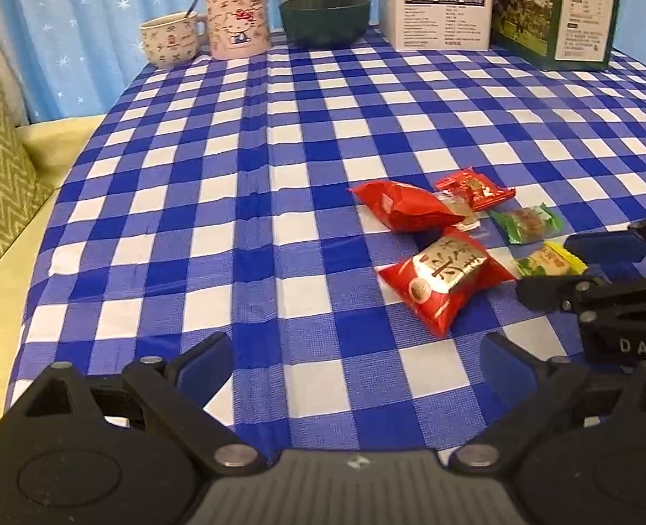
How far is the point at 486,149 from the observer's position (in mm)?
304

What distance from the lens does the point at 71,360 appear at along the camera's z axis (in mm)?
198

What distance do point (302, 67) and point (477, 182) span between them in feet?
0.955

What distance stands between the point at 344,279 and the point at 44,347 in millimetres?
186

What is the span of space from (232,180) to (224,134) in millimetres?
69

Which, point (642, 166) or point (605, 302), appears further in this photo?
point (642, 166)

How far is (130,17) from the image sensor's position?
0.731m

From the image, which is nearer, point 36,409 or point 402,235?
point 36,409

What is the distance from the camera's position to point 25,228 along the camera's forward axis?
822 mm

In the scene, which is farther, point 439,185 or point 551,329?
point 439,185

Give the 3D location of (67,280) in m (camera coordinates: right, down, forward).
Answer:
(-0.171, 0.014, 0.239)

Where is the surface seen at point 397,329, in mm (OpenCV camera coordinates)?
(37, 34, 202)

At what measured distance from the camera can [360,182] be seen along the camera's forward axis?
0.284m

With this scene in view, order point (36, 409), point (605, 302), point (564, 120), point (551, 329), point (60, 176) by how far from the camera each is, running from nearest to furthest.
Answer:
point (36, 409) → point (605, 302) → point (551, 329) → point (564, 120) → point (60, 176)

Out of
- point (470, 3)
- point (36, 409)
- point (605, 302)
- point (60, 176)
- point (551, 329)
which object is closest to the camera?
point (36, 409)

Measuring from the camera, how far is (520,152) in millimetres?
299

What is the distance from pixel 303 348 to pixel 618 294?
0.144 meters

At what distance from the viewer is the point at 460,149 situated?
1.001 ft

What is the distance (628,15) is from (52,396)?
3.402ft

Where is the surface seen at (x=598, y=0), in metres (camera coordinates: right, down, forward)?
(0.338, -0.324, 0.351)

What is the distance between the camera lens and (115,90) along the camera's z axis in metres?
0.904

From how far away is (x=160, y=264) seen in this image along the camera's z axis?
0.243m

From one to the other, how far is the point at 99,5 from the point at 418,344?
100.9cm
